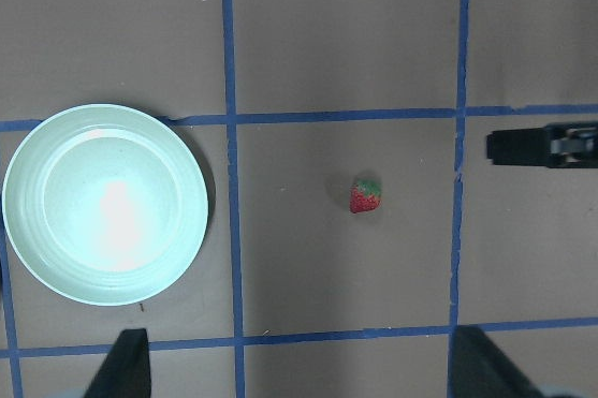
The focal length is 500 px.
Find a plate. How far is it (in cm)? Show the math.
Location: (105, 206)
Edges: (2, 204), (207, 204)
Apparent span = 207 - 2 = 205 px
Physical span ~ 19.5 cm
Distance = focal length * physical span / apparent span = 500 * 19.5 / 205 = 47.6 cm
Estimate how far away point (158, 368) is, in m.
0.542
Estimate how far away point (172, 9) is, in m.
0.488
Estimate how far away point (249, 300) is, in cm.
53.6
